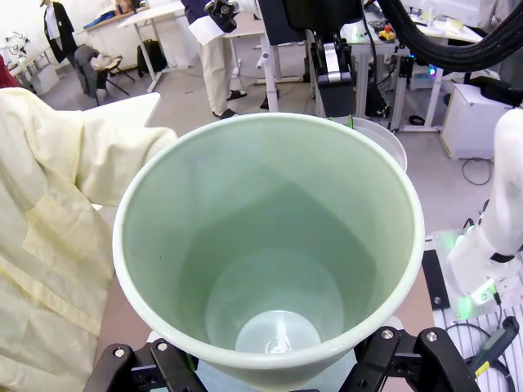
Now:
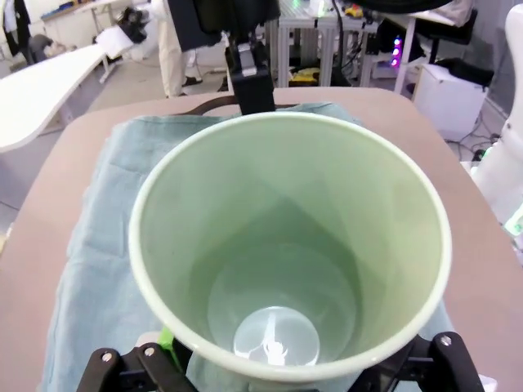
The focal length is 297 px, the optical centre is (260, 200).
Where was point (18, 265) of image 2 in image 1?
[118, 324]
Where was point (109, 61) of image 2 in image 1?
[156, 69]
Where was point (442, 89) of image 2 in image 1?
[472, 112]
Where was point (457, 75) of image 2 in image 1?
[487, 96]
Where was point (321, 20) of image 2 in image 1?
[355, 46]
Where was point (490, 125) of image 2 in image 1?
out of view
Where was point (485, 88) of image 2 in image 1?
[515, 108]
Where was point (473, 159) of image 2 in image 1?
hidden
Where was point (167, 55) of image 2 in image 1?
[212, 74]
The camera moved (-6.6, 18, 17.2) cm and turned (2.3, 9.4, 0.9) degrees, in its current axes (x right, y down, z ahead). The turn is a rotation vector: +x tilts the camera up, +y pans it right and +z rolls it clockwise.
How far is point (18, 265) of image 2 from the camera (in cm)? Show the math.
Match in image 1: (118, 324)
Lens distortion: too large to triangulate
Depth ≈ 23.8 cm
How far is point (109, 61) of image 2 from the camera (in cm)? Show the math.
Match in image 1: (156, 69)
Lens distortion: too large to triangulate
Depth ≈ 295.1 cm
